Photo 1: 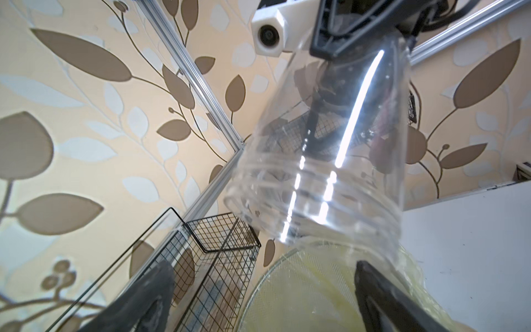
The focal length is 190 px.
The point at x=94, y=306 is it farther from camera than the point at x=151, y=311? Yes.
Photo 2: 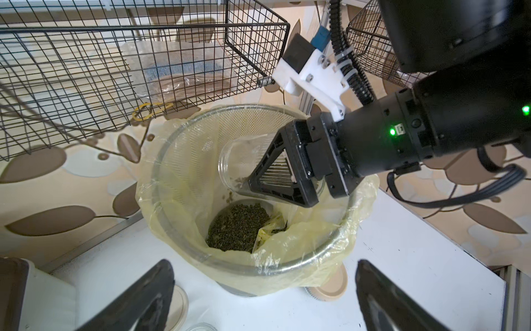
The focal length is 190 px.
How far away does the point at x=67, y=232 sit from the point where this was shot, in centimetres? 39.6 cm, roughly.
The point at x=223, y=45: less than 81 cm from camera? Yes.
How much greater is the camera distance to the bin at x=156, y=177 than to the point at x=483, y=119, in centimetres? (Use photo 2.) That's about 9.6 cm.
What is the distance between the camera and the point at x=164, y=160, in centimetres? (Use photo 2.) About 24.2 cm.
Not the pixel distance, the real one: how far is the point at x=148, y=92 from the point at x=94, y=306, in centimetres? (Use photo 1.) Around 42.1 cm.
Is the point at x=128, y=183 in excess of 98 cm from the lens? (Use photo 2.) No.
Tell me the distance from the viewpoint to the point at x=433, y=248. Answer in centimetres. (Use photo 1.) It's 48.4 cm away.
